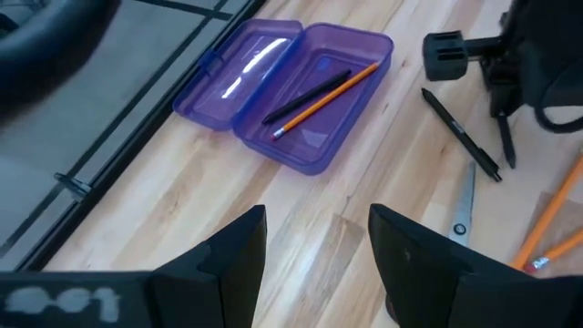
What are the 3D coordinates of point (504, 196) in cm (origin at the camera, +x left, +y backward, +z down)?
(-21.4, -29.6, 3.0)

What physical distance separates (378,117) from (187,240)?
286mm

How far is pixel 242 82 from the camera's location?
0.464 m

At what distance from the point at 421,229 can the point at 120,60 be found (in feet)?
8.352

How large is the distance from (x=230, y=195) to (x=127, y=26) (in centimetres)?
256.9

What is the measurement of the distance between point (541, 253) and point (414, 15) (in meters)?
0.358

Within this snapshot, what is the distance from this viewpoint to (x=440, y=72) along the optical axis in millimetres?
269

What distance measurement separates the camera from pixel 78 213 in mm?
414

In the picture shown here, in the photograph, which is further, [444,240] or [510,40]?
[510,40]

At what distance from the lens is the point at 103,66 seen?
214.8 centimetres

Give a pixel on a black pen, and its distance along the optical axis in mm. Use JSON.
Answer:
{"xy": [313, 96], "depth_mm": 414}

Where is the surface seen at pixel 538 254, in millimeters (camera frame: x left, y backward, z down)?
(-224, -267, 80)

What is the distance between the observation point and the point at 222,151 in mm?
415

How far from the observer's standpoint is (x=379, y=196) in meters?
0.329

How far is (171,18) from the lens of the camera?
7.297 ft

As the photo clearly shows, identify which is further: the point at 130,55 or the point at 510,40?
the point at 130,55

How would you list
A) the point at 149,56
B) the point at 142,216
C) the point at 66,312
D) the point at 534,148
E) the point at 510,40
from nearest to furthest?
the point at 66,312 → the point at 510,40 → the point at 534,148 → the point at 142,216 → the point at 149,56

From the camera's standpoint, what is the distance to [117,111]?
6.141 ft
